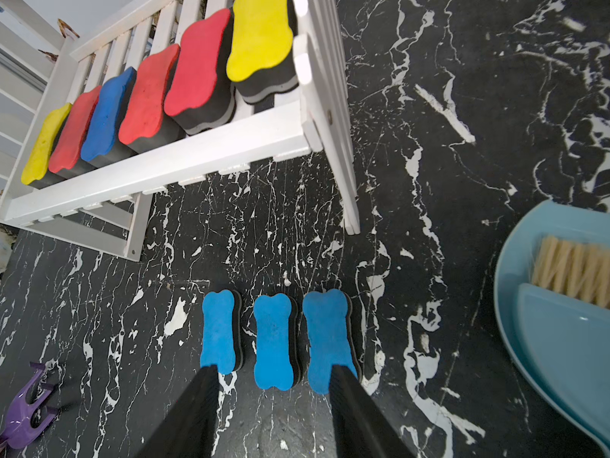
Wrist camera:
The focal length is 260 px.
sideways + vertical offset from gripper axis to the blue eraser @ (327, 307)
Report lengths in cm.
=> 4.2 cm to the right, 5.6 cm down
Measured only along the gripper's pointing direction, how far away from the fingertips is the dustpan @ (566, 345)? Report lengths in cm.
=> ~4.4 cm
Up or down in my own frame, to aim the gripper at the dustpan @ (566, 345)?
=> down
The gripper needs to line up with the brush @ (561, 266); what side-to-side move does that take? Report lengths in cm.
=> 18.3 cm to the right
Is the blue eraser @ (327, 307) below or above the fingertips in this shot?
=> above
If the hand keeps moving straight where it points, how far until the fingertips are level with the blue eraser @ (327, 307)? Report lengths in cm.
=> ~9.9 cm
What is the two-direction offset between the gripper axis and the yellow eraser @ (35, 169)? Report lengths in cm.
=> 19.3 cm to the left, 3.8 cm up
